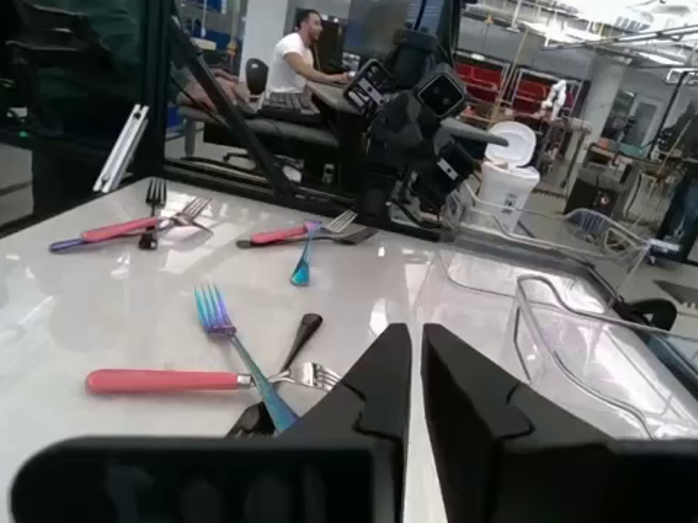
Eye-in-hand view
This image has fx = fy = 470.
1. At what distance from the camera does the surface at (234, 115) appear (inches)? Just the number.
28.6
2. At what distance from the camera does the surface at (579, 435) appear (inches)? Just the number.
2.2
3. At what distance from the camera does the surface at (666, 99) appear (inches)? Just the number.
142.1
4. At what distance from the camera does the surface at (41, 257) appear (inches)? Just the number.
18.0
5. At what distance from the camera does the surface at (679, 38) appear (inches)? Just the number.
137.8
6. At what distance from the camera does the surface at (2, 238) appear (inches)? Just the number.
18.7
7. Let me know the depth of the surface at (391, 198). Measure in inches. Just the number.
29.6
